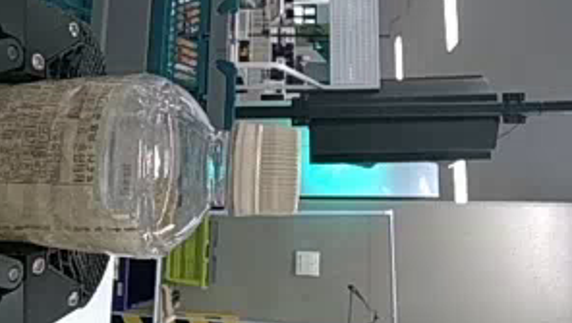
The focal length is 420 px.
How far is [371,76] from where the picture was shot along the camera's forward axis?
1.686m

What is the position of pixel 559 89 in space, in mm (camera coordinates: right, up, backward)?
(1686, 443, -2678)

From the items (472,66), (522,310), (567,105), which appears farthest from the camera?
(472,66)

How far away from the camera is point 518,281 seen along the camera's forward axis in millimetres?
2189

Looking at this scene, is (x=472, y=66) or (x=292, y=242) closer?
(x=292, y=242)

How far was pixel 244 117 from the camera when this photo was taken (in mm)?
1612

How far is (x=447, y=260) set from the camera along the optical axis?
2.225 meters

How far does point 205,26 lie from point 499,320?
86.20 inches

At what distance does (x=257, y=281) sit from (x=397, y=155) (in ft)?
3.481

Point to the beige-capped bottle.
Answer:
(68, 167)

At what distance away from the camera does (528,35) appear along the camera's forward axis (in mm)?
3047

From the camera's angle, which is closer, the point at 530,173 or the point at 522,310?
the point at 522,310

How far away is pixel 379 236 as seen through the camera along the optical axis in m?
2.267

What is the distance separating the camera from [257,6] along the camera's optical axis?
1524 millimetres

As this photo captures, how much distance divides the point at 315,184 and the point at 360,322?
75.3 centimetres

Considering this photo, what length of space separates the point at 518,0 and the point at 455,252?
6.848 feet

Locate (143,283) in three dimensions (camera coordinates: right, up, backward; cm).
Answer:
(-69.3, -59.4, -200.4)

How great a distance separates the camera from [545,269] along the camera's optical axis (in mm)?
2192
